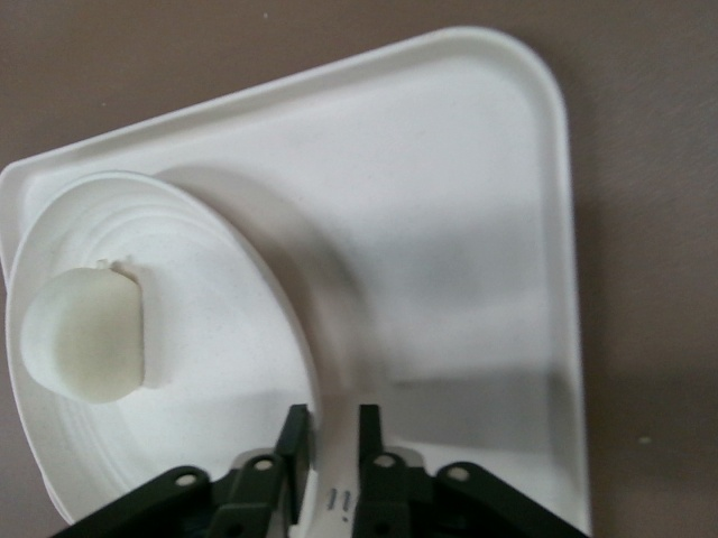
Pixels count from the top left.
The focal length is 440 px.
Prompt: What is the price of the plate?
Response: The price of the plate cannot be determined from the photograph.

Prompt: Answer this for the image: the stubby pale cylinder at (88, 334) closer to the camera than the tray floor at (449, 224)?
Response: No

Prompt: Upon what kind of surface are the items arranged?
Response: A plain brown surface

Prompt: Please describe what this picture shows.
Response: A rounded, pale object rests on a round white plate, which sits on a white tray with rounded corners on a brown surface, with black gripper fingers visible at the bottom edge.

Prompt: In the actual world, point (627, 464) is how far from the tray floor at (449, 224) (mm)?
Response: 96

